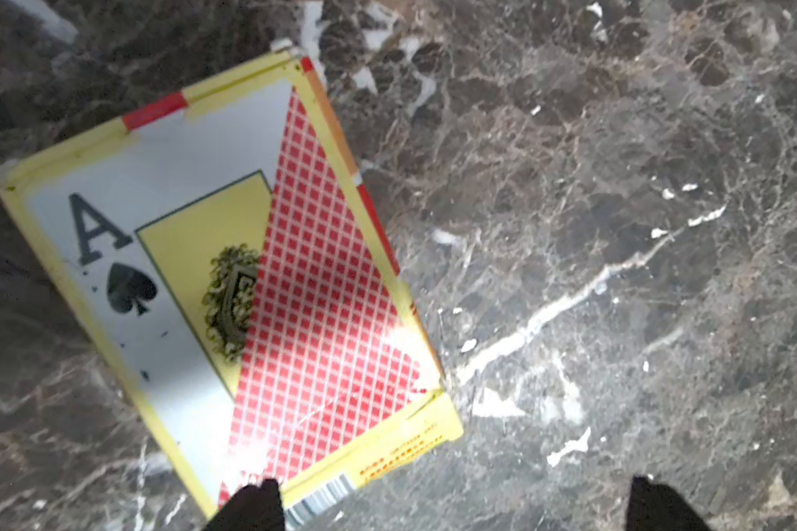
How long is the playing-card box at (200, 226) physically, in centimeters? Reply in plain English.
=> The estimated length of the playing-card box at (200, 226) is 10.0 centimeters.
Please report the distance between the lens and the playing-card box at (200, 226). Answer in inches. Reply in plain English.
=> Relative to the camera, the playing-card box at (200, 226) sits at a depth of 4.7 inches.
